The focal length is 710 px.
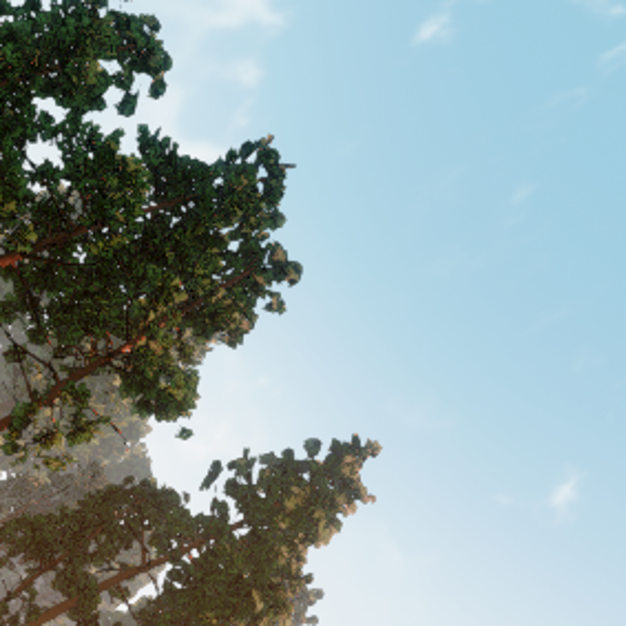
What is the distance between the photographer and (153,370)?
4211cm

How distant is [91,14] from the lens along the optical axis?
3909cm

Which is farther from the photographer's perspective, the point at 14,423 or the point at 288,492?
the point at 288,492

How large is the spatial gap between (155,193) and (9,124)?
10.6 meters

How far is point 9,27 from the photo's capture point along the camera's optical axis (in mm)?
35659

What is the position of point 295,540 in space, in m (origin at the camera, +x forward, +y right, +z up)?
(53.31, -1.55, -17.94)

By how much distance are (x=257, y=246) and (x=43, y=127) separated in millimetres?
16898

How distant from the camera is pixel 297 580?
5241 cm

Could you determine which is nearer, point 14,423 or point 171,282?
point 14,423

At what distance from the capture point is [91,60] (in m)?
36.9

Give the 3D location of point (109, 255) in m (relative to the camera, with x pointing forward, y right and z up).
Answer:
(39.21, -11.42, 2.97)

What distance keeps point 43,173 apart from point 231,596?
101 feet

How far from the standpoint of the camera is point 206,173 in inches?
1673

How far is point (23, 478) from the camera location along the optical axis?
242 ft

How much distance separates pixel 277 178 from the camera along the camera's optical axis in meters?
44.9

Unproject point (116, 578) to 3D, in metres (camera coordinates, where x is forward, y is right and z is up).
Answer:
(50.88, -15.23, -20.40)

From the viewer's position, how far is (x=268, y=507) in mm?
54560

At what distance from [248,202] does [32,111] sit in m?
13.1

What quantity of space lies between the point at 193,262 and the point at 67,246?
7131mm

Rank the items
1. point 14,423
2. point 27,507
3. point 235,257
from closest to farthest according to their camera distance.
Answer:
point 14,423 → point 235,257 → point 27,507

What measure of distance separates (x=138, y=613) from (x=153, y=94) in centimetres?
3856

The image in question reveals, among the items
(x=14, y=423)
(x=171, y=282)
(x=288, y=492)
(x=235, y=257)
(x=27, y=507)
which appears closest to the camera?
(x=14, y=423)
